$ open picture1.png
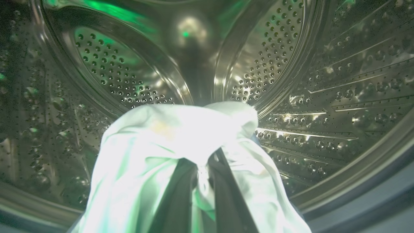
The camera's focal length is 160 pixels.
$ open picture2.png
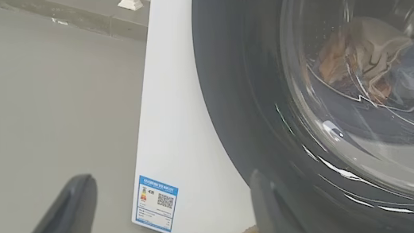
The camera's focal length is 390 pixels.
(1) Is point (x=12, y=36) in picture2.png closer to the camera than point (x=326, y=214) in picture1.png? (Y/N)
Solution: N
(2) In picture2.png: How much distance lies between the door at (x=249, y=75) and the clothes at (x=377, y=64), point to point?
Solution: About 8.3 inches
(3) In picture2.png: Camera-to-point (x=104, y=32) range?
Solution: About 50.1 inches
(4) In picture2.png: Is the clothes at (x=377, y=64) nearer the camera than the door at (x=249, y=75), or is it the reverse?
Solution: The door
